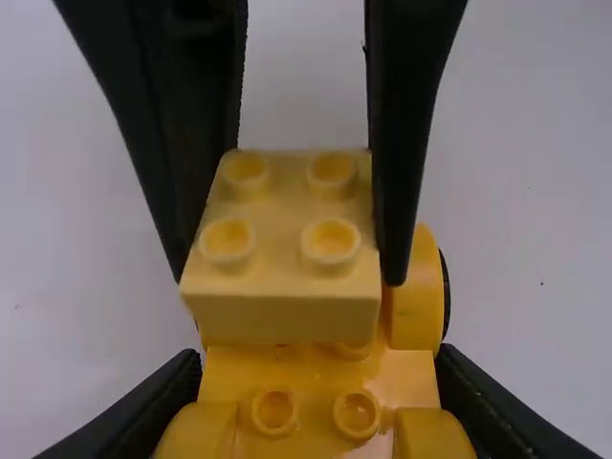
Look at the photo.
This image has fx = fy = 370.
Move the end effector until it points at the yellow block at (281, 268) — how far in each direction, sideways and vertical? [centimetres] Count right and down as positive.
Answer: (-0.6, -3.7)
What depth would a depth sensor at the camera report for the yellow block at (281, 268)? [centimetres]
Answer: 6.7
